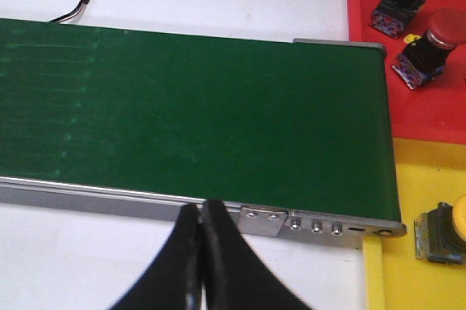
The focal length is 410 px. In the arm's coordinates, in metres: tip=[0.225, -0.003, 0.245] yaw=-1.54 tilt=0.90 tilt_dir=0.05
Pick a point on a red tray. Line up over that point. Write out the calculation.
Red tray: at (428, 112)
Going straight down, the gripper lands at: (215, 309)
Gap right in the image ≈ 0.210 m
Gap up in the image ≈ 0.178 m
Image right, in the arm's axes = (cos(yaw), sin(yaw)) = (cos(-1.54), sin(-1.54)) = (0.031, -1.000)
Image up, in the arm's axes = (-sin(yaw), cos(yaw)) = (1.000, 0.031)
Move = gap right · image right + gap up · image up = 0.210 · (0.031, -1.000) + 0.178 · (1.000, 0.031) = (0.185, -0.204) m
New position = tip + move = (0.225, -0.003) + (0.185, -0.204) = (0.410, -0.207) m
Length of the move = √(0.185² + (-0.204)²) = 0.275 m
Lined up to begin with (within 0.02 m)? 0.275 ≥ 0.02, so no
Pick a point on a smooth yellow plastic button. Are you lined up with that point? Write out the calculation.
Smooth yellow plastic button: at (459, 209)
Going straight down, the gripper lands at: (215, 309)
Gap right in the image ≈ 0.167 m
Gap up in the image ≈ 0.059 m
Image right, in the arm's axes = (cos(yaw), sin(yaw)) = (cos(-1.54), sin(-1.54)) = (0.031, -1.000)
Image up, in the arm's axes = (-sin(yaw), cos(yaw)) = (1.000, 0.031)
Move = gap right · image right + gap up · image up = 0.167 · (0.031, -1.000) + 0.059 · (1.000, 0.031) = (0.064, -0.165) m
New position = tip + move = (0.225, -0.003) + (0.064, -0.165) = (0.289, -0.168) m
Length of the move = √(0.064² + (-0.165)²) = 0.177 m
Lined up (within 0.02 m)? 0.177 ≥ 0.02, so no
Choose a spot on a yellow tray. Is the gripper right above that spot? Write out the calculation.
Yellow tray: at (415, 293)
Going straight down, the gripper lands at: (215, 309)
Gap right in the image ≈ 0.156 m
Gap up in the image ≈ 0.017 m
Image right, in the arm's axes = (cos(yaw), sin(yaw)) = (cos(-1.54), sin(-1.54)) = (0.031, -1.000)
Image up, in the arm's axes = (-sin(yaw), cos(yaw)) = (1.000, 0.031)
Move = gap right · image right + gap up · image up = 0.156 · (0.031, -1.000) + 0.017 · (1.000, 0.031) = (0.022, -0.155) m
New position = tip + move = (0.225, -0.003) + (0.022, -0.155) = (0.247, -0.158) m
Length of the move = √(0.022² + (-0.155)²) = 0.157 m
Lined up (within 0.02 m)? 0.157 ≥ 0.02, so no
